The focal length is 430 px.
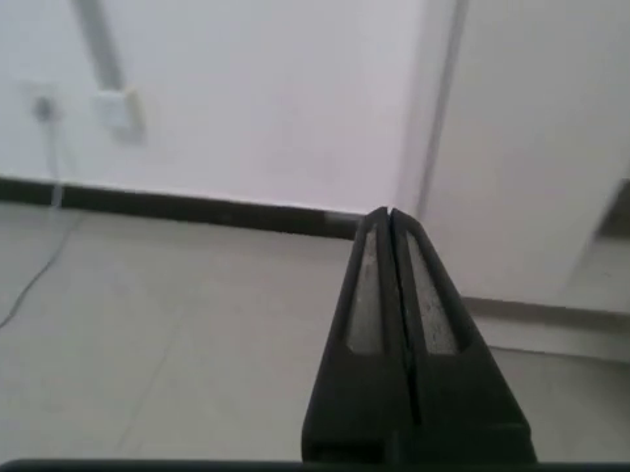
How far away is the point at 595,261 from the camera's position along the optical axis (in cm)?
61.2

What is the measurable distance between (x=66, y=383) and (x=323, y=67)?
58.6 centimetres

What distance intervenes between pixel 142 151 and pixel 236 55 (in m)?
0.261

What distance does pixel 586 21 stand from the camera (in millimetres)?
349

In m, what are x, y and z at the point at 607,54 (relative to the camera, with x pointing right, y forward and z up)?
(0.263, 0.361, 0.164)

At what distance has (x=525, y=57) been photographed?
374 millimetres

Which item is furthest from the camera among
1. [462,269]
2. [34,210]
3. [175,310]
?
[34,210]

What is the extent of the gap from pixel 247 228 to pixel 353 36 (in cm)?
40.7

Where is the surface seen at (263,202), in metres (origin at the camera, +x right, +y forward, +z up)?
(-0.096, 0.820, 0.063)

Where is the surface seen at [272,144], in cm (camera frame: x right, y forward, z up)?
(-7.2, 74.0, 15.6)

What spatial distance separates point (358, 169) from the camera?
744 mm

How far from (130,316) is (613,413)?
75.0 cm

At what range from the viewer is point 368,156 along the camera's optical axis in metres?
0.725

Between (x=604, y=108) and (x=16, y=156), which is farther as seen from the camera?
(x=16, y=156)

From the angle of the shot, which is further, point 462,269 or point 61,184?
point 61,184

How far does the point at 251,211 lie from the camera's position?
2.715 feet

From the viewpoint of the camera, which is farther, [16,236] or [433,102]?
[16,236]

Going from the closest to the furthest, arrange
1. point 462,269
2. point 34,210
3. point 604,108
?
1. point 604,108
2. point 462,269
3. point 34,210

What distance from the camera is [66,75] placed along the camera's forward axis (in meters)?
0.723

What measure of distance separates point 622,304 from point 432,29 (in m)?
0.468

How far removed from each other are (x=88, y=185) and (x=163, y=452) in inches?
21.08

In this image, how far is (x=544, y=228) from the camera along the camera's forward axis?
0.492m

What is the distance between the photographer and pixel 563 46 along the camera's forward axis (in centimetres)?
36.4
